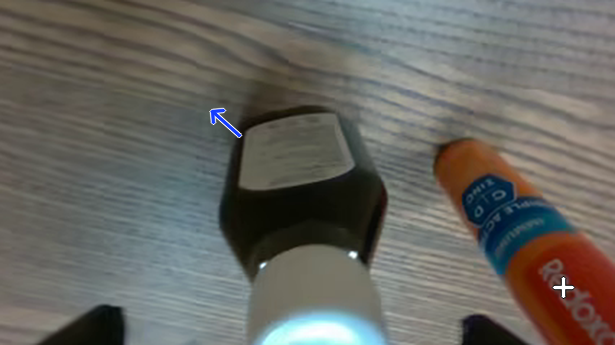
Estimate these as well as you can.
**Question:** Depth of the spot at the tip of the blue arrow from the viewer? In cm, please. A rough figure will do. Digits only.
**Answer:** 18

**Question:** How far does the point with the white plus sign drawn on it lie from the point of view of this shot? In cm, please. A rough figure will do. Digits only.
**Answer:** 13

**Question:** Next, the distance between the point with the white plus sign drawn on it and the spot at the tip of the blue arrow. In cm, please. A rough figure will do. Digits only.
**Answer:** 13

